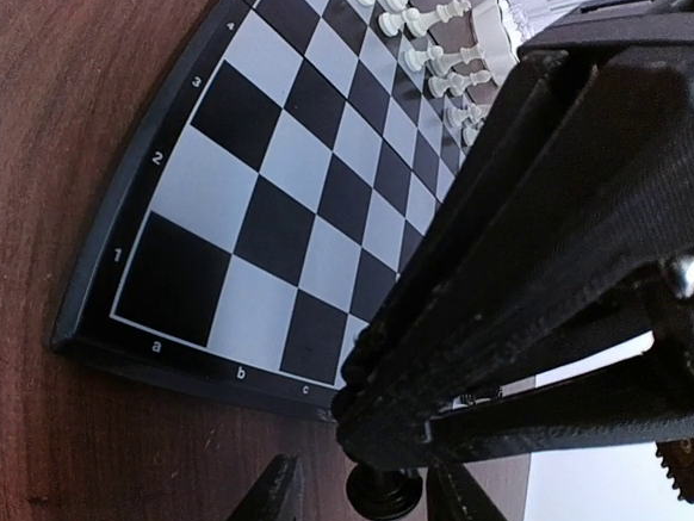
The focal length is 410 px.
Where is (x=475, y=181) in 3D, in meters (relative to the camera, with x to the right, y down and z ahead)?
(0.022, -0.013, 0.065)

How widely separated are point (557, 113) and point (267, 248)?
0.348 feet

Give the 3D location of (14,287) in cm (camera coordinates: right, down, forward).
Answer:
(-9.2, 0.8, 8.5)

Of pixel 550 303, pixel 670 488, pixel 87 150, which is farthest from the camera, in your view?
pixel 670 488

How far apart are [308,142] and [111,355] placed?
11.1cm

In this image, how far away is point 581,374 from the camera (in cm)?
6.2

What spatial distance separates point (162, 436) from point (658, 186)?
0.14 meters

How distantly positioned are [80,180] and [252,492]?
9.9cm

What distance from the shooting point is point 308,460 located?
0.17 metres

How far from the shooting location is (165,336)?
0.11 meters

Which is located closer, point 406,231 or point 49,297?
point 49,297

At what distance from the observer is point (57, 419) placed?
0.296ft

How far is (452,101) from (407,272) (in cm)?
26.4

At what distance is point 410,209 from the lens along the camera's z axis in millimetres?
224

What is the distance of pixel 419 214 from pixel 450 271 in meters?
0.16

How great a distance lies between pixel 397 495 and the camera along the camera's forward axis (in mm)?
84

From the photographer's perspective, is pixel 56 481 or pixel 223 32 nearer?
pixel 56 481

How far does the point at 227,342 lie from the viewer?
124 millimetres

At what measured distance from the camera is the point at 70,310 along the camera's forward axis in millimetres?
87

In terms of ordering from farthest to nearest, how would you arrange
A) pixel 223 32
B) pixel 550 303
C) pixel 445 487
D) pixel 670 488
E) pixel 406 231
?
pixel 670 488 → pixel 406 231 → pixel 223 32 → pixel 445 487 → pixel 550 303

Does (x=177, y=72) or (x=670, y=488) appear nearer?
(x=177, y=72)

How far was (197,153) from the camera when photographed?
0.12 m

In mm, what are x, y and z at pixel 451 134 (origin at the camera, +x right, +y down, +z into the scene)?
(77, -94, 284)
